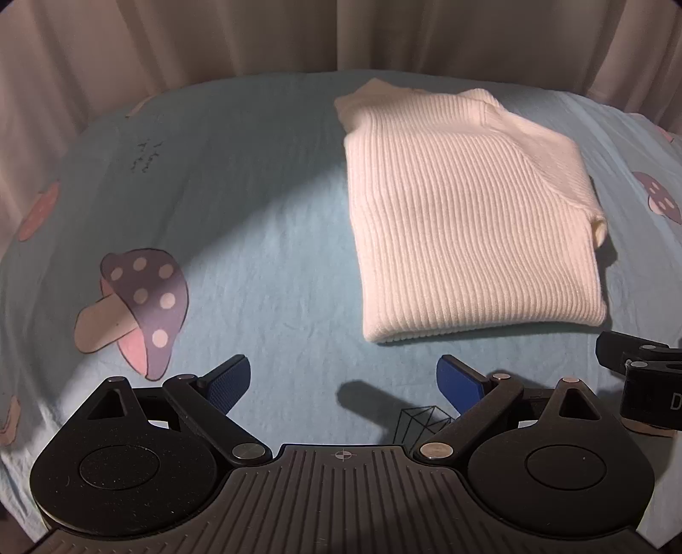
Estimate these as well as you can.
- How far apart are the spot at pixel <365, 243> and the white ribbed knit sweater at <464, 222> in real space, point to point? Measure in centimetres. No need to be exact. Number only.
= 7
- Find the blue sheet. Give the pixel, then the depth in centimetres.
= <238, 179>, 29 cm
